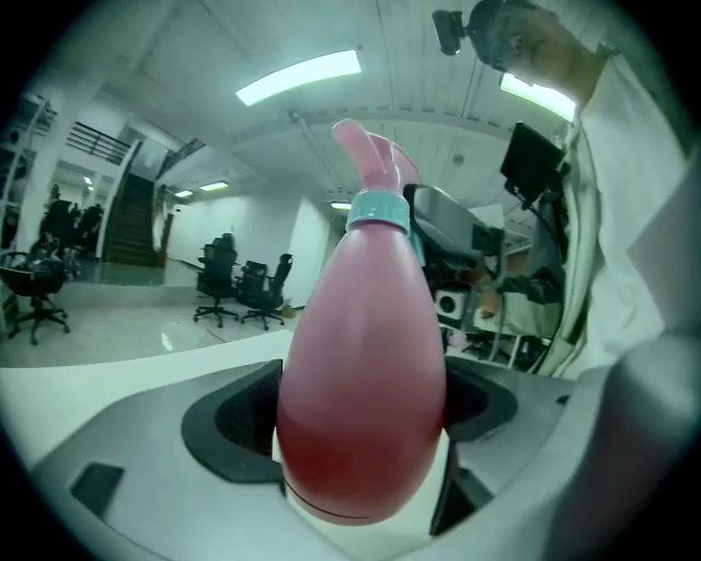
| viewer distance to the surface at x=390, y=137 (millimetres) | 1666 |
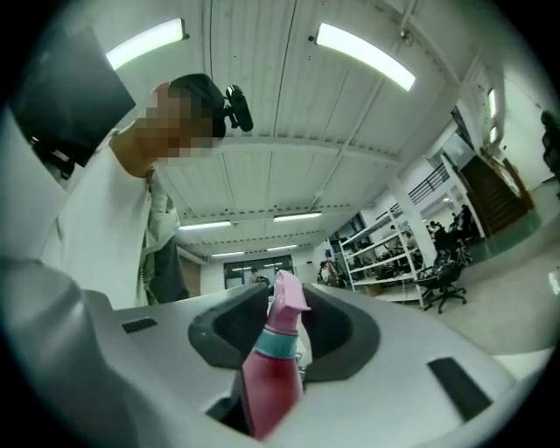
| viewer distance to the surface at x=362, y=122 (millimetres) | 1546 |
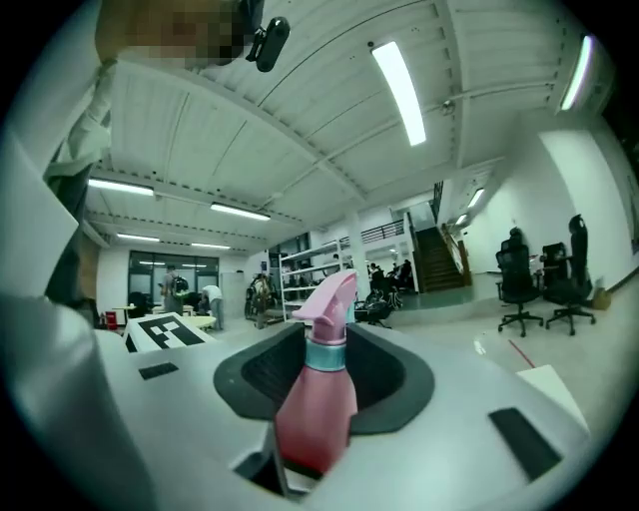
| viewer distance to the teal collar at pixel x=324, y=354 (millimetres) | 82 |
